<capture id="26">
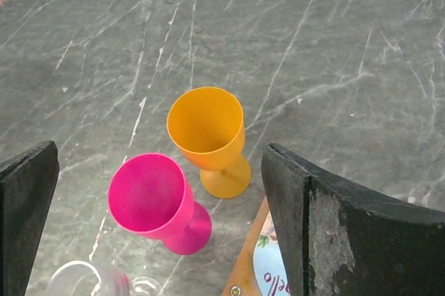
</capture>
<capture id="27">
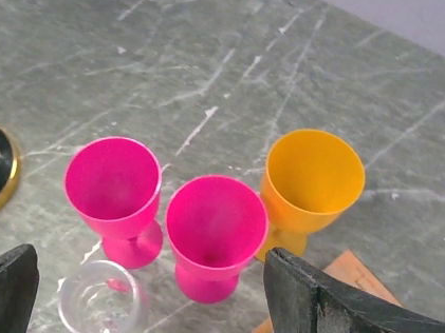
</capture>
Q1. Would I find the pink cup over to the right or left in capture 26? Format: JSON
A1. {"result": "left"}

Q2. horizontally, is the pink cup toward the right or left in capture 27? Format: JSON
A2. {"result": "left"}

